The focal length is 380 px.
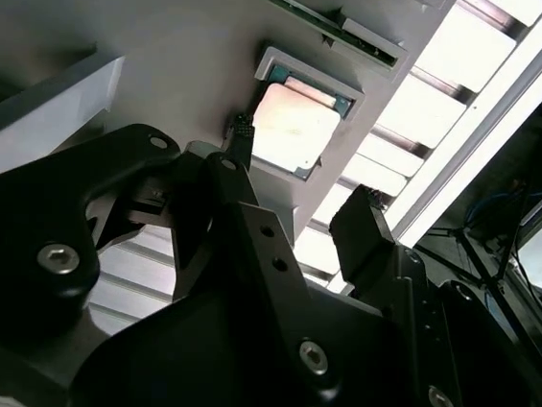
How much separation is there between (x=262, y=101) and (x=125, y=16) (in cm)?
8.2

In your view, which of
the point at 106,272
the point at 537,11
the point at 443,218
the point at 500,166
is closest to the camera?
the point at 537,11

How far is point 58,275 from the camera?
62 mm

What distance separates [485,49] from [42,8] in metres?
0.233

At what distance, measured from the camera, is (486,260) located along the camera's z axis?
1277mm

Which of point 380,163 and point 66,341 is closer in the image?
point 66,341

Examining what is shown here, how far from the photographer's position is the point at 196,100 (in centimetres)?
21.5

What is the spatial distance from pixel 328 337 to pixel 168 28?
181mm

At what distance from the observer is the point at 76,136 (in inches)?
9.02

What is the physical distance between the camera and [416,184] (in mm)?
251

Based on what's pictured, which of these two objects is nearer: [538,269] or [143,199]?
[143,199]

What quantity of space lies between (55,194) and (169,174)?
0.106 feet

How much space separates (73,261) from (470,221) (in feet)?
4.117

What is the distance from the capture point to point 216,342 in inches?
2.62

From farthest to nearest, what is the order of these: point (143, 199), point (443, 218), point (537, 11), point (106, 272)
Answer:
1. point (443, 218)
2. point (106, 272)
3. point (537, 11)
4. point (143, 199)

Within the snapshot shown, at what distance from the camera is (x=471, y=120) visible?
224 mm

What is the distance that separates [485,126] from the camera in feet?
0.747

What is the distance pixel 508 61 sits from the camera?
0.205 metres

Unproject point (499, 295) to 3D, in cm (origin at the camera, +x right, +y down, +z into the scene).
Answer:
(56.4, 22.7, 93.3)

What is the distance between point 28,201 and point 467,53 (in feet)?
0.712

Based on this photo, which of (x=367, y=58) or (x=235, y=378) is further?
(x=367, y=58)

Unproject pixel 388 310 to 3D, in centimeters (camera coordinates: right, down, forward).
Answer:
(2.9, 2.7, 9.5)

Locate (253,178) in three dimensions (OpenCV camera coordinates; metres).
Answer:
(-0.011, -0.016, 0.242)
